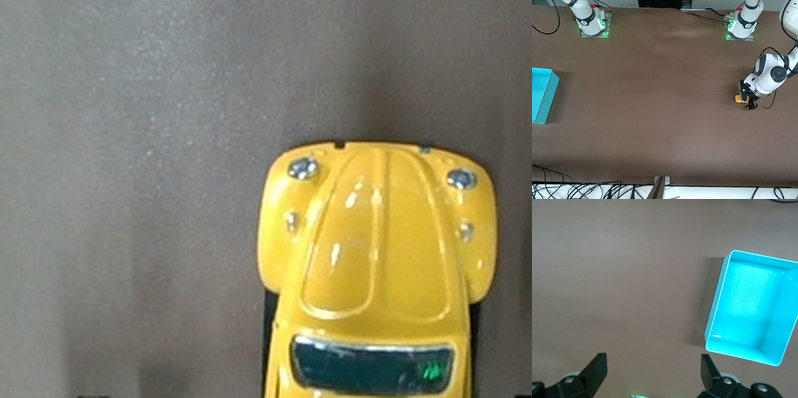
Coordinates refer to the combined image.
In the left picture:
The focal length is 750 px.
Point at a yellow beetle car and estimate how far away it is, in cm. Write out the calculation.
Location: (365, 379)
Opposite edges: (265, 363), (471, 369)
Span in pixels = √((471 − 265)² + (369 − 363)²) = 206 px
Real span ≈ 3.7 cm
Depth = focal length × real span / span in pixels = 750 × 3.7 / 206 = 13.5 cm
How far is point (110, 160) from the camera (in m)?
0.156
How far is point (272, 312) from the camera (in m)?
0.152
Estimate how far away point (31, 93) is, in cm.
15.4
